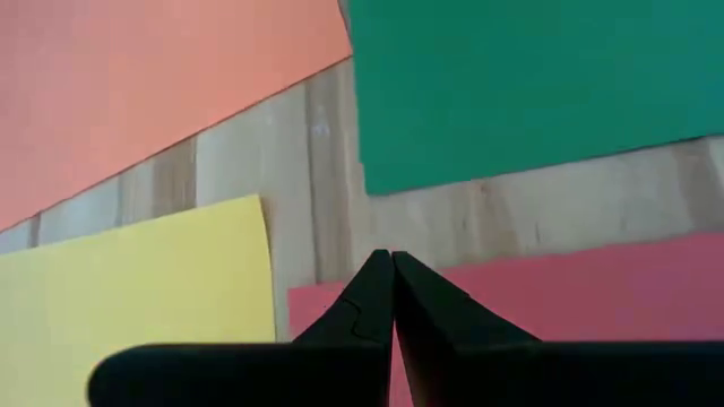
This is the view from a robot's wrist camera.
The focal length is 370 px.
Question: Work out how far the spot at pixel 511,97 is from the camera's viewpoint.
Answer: about 5.8 inches

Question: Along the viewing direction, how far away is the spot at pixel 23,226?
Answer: about 9.8 inches

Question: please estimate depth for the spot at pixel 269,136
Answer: about 7.4 inches

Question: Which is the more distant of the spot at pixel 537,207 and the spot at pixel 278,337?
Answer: the spot at pixel 278,337

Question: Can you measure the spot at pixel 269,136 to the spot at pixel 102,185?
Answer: about 4.9 inches

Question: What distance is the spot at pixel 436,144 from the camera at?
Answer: about 6.1 inches

